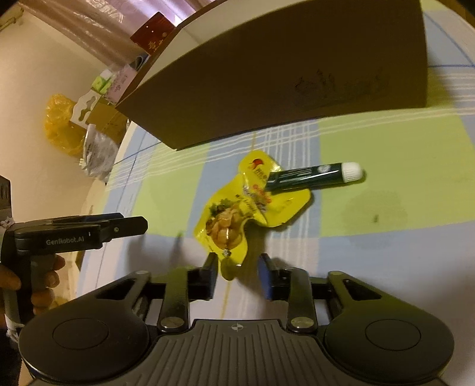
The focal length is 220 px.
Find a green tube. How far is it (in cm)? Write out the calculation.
Pixel: (312, 175)
Edges: (312, 166), (315, 187)
Size in pixels = sqrt((315 - 312)**2 + (187 - 166)**2) = 21 px
Actual size ~ 1.7 cm
Depth = focal length * actual size / size in pixels = 220 * 1.7 / 21 = 17.8 cm
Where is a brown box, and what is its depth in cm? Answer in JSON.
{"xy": [267, 74], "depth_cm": 16.4}
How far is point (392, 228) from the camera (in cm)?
12.6
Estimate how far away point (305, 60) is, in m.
0.14
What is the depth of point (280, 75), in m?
0.16
